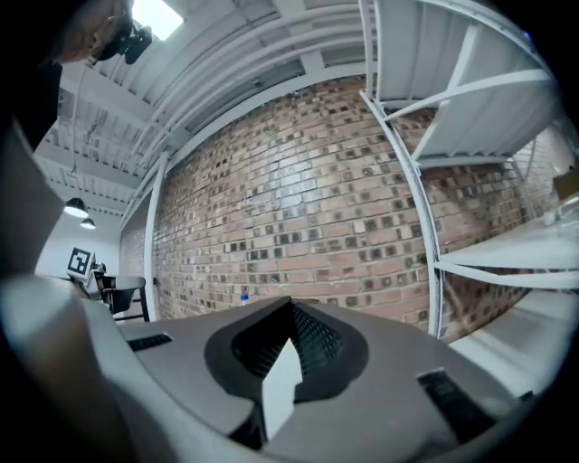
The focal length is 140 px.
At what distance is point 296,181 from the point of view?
68.3 centimetres

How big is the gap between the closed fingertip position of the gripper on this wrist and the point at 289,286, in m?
0.550

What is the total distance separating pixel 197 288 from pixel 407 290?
49.24 inches

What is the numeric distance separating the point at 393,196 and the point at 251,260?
2.487ft

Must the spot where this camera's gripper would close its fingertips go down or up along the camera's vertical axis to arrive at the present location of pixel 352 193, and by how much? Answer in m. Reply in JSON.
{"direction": "up", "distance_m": 0.207}

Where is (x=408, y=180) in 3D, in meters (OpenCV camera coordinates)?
(0.494, -0.199, 0.442)

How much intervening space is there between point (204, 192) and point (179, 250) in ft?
1.876

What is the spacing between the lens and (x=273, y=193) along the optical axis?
0.724m

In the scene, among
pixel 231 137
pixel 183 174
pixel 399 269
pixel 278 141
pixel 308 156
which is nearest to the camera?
pixel 399 269

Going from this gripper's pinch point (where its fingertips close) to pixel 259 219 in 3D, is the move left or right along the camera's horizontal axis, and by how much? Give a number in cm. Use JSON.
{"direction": "left", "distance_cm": 15.6}

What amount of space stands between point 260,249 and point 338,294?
436mm

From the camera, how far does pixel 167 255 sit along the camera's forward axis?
3.646 ft

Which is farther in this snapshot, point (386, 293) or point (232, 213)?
point (232, 213)

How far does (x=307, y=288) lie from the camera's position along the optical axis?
57.8cm

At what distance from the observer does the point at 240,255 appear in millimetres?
742

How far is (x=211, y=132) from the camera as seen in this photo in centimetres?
116.0

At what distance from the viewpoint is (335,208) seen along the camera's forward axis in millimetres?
589

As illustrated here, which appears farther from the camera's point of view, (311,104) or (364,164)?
(311,104)

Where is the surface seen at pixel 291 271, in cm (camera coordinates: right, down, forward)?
(1.2, 20.2, 61.8)

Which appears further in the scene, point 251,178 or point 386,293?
point 251,178

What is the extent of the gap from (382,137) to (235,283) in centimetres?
112.9

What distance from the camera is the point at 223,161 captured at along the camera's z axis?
0.959 m

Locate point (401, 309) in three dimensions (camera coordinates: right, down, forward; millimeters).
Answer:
(459, 334, 416)

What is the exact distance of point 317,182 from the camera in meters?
0.638

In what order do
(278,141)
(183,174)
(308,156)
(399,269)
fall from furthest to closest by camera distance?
1. (183,174)
2. (278,141)
3. (308,156)
4. (399,269)

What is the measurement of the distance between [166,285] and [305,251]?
149.2cm

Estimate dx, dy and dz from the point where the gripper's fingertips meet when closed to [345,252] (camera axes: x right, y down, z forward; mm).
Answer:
(242, 50, 438)
